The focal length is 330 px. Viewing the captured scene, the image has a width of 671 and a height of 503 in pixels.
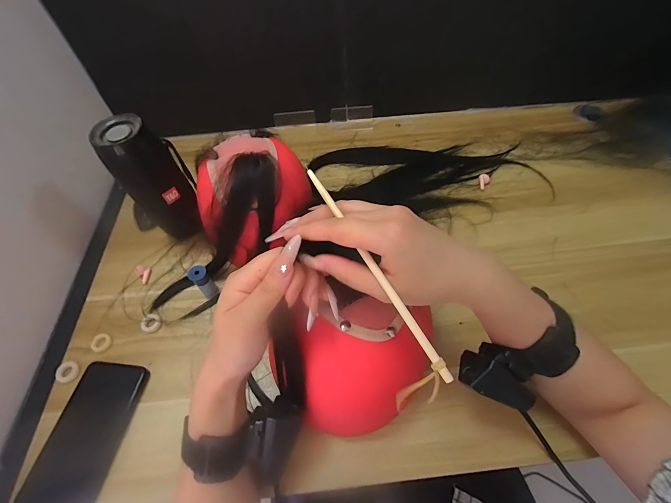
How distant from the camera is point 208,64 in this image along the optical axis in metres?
0.579

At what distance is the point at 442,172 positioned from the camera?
1.855 feet

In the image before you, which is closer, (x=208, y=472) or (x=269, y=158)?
(x=208, y=472)

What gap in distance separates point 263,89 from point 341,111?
15.2 cm

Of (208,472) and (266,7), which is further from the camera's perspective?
(266,7)

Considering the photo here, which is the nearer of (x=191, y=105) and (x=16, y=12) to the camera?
(x=16, y=12)

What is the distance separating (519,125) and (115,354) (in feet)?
2.410

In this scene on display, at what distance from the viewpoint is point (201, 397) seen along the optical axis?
25.8 cm

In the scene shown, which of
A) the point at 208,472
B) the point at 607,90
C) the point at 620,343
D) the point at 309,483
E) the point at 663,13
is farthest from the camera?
the point at 607,90

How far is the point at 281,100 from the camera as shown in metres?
0.628

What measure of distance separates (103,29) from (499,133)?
675 millimetres

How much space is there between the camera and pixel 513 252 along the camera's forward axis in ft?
1.520

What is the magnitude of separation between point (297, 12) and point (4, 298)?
580 mm

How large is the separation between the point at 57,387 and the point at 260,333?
324mm

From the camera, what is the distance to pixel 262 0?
0.541m

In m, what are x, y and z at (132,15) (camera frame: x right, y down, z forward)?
(-0.318, -0.370, 0.511)

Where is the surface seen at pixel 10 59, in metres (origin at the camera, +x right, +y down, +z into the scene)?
(-0.420, -0.249, 0.422)

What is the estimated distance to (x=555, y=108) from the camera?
626mm

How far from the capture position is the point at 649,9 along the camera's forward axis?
0.501 metres

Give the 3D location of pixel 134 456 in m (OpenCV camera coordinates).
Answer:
(-0.208, 0.212, 0.338)

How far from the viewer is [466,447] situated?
327mm

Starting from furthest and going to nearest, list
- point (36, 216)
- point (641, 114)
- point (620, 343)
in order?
point (641, 114) → point (36, 216) → point (620, 343)

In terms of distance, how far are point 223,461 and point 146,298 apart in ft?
0.880
